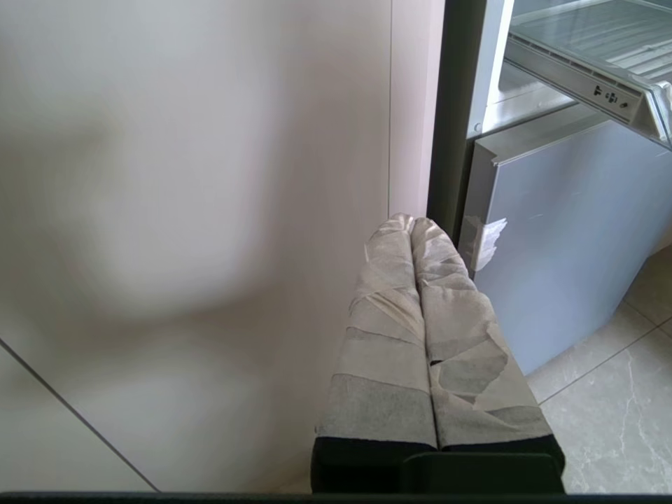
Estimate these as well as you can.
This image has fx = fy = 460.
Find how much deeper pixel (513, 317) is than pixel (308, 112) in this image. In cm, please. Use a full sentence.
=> Compared with pixel (308, 112), pixel (513, 317) is farther from the lens by 39.1 centimetres.
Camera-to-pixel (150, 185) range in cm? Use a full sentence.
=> Looking through the camera, pixel (150, 185) is about 41.1 centimetres away.
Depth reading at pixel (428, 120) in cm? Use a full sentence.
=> The distance from the camera to pixel (428, 120) is 54.2 centimetres.
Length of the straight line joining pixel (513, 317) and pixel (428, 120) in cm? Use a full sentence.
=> The 3D distance between pixel (513, 317) and pixel (428, 120) comes to 46.8 centimetres.
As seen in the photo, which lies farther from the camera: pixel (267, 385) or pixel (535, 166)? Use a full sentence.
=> As for pixel (267, 385) and pixel (535, 166), the farther away is pixel (267, 385).
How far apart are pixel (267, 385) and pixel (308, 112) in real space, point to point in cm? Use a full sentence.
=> Measured point to point, pixel (267, 385) and pixel (308, 112) are 43.1 centimetres apart.
